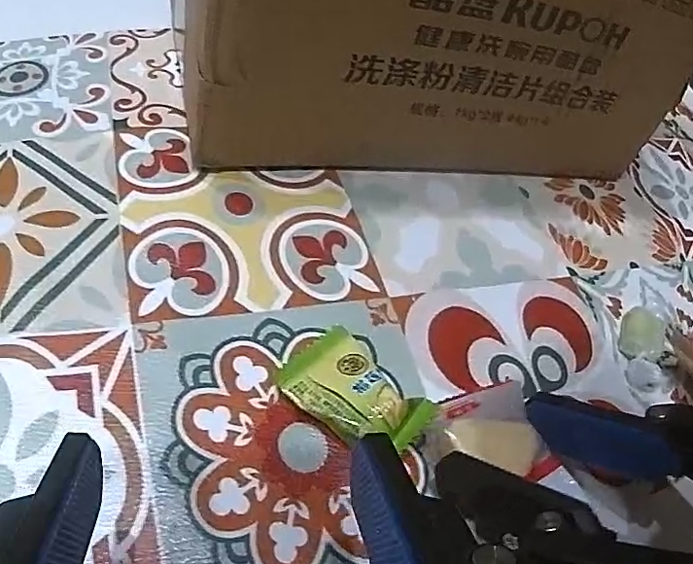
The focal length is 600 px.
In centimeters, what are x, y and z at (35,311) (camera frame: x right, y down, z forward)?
(-10.1, 1.0, 17.7)

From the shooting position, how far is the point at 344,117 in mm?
227

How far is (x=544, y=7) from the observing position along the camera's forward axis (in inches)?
7.87

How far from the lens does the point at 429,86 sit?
0.728ft

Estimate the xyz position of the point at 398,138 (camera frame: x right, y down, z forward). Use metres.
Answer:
(0.023, -0.059, 0.244)

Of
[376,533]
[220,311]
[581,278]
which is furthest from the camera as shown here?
[581,278]

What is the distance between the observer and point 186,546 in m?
0.147

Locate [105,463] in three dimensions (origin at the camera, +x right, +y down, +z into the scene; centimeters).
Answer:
(-6.7, 5.2, 15.5)

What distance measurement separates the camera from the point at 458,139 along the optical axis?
0.829 feet

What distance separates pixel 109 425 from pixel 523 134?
0.688 ft

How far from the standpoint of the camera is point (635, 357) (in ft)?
0.749

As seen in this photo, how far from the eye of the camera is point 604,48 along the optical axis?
0.728ft

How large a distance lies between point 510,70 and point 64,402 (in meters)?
0.203

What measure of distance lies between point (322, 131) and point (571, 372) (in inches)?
5.29

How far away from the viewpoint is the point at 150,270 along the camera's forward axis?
0.199 m

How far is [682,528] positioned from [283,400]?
0.535 feet

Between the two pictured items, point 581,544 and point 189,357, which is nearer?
point 581,544

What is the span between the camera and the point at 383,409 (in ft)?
0.562

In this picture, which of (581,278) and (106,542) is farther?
(581,278)

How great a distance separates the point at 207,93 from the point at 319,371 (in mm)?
104

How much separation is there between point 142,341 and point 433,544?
0.126 metres

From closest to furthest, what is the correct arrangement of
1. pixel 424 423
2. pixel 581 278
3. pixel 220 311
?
pixel 424 423 → pixel 220 311 → pixel 581 278
